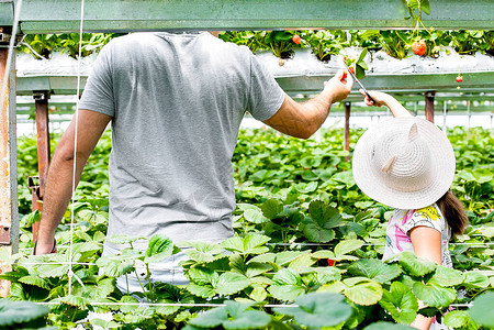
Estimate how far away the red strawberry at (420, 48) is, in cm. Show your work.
Edge pixels: (419, 40), (419, 56)
Actual span ≈ 7.3 cm
Span in pixels = 56 − 40 = 16 px
Focal length ≈ 540 px
Depth = focal length × actual span / span in pixels = 540 × 7.3 / 16 = 246.4 cm
